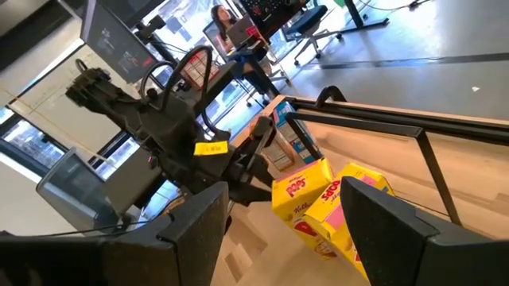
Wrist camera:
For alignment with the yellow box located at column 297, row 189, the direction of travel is right.
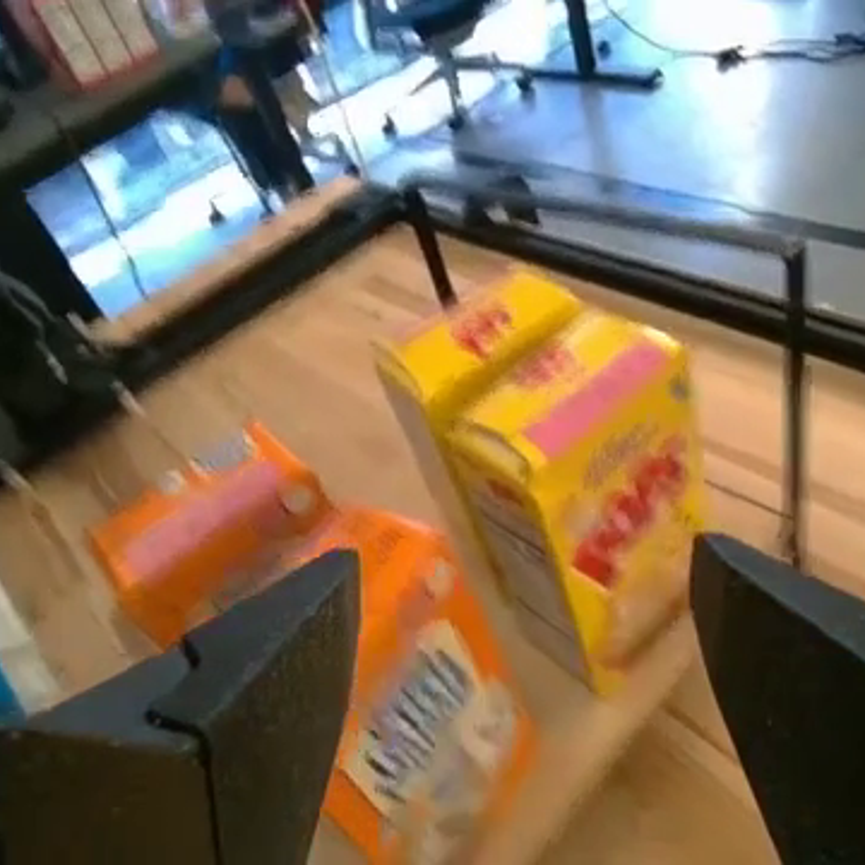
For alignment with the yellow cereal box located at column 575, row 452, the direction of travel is right.
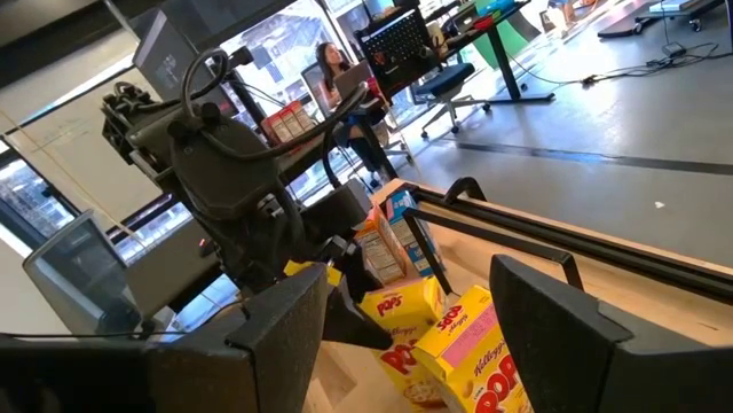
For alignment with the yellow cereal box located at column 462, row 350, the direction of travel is right.
